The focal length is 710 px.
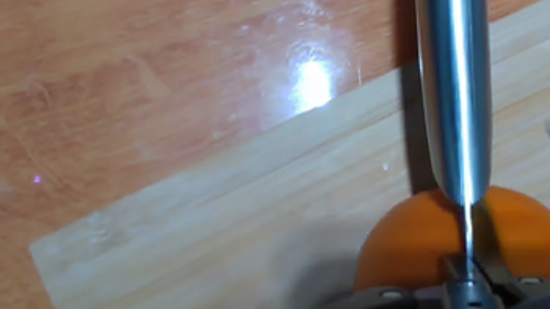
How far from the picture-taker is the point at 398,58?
0.309 meters

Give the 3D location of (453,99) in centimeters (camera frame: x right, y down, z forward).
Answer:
(5.0, -1.5, 19.6)

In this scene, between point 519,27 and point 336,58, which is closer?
point 519,27

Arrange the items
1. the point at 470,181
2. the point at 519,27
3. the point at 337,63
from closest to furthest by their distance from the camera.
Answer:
the point at 470,181 < the point at 519,27 < the point at 337,63

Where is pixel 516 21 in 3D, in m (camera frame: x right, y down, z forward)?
(0.102, -0.056, 0.290)

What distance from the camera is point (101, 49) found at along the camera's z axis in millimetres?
317

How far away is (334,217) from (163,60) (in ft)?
0.335

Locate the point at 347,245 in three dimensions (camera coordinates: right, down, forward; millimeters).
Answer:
(29, 37, 290)

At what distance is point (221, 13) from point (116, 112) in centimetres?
6.2

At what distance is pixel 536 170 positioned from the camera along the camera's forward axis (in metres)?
0.286

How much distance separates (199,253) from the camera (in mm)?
293

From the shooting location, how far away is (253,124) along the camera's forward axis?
312mm

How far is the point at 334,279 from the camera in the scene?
28.9 centimetres

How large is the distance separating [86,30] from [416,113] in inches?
5.82

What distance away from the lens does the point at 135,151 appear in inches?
12.37

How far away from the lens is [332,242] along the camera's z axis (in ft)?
0.951

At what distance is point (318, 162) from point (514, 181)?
0.082 meters

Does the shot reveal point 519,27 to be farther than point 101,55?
No

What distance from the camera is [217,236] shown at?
29.3 centimetres

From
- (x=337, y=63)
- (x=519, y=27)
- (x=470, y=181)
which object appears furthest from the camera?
(x=337, y=63)

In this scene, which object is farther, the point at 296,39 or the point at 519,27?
the point at 296,39

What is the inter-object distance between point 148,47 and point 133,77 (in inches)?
0.57

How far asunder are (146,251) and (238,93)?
0.251 feet
